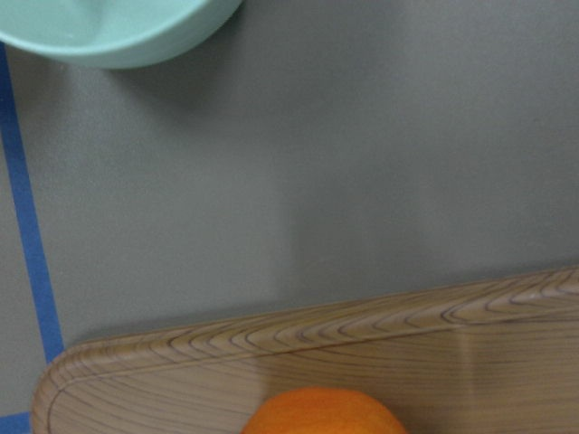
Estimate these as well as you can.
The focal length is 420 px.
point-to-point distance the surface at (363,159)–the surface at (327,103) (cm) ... 2.9
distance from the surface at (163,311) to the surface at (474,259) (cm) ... 13.7
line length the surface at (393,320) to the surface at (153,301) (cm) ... 10.5
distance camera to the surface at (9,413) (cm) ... 19.3
